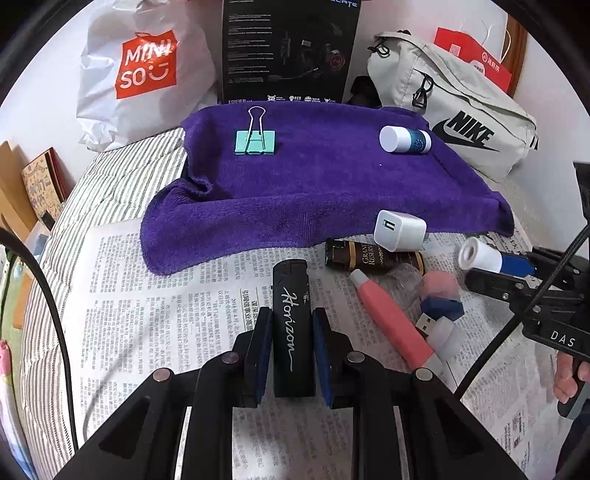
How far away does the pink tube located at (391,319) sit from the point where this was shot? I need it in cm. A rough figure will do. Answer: approx. 12 centimetres
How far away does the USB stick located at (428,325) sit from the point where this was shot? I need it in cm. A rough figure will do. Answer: approx. 12 centimetres
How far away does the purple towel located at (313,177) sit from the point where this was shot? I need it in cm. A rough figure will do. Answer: approx. 20 centimetres
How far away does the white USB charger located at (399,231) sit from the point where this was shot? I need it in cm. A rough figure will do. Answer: approx. 14 centimetres
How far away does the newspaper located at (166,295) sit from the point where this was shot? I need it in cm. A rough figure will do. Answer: approx. 13 centimetres
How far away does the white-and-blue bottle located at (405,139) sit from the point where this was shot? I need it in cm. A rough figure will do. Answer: approx. 23 centimetres
